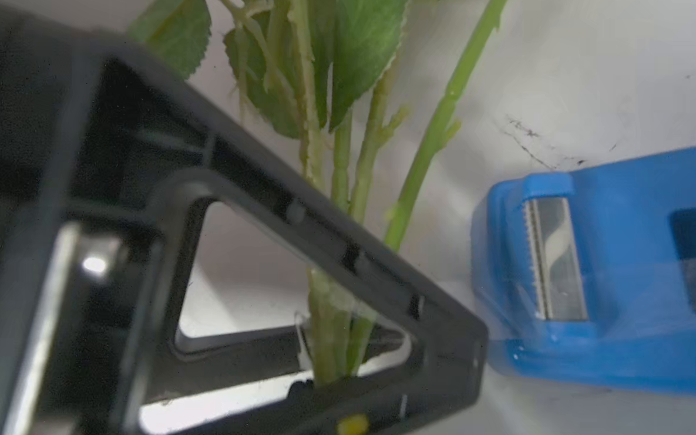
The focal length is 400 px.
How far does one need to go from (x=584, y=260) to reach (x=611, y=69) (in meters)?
0.08

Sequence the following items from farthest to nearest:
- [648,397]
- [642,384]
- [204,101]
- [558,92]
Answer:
[558,92]
[648,397]
[642,384]
[204,101]

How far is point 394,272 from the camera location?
0.08 m

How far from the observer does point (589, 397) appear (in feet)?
0.41

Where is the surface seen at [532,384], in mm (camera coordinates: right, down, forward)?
(50, 43, 128)

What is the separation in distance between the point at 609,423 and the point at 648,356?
32 millimetres

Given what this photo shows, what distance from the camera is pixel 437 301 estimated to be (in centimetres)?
8.5

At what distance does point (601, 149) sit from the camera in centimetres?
14.0

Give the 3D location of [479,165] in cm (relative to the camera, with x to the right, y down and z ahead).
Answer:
(4.3, -1.7, 14.3)

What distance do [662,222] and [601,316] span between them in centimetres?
2.6

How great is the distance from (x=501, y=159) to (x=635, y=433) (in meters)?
0.08

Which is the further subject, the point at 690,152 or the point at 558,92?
the point at 558,92

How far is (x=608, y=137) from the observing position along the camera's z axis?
141 millimetres

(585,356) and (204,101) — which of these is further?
(585,356)

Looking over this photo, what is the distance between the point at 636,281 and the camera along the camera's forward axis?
0.10 m

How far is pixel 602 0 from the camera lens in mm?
154

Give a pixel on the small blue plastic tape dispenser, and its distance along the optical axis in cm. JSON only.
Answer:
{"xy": [661, 287], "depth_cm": 10.3}

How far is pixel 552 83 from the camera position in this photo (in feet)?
0.48
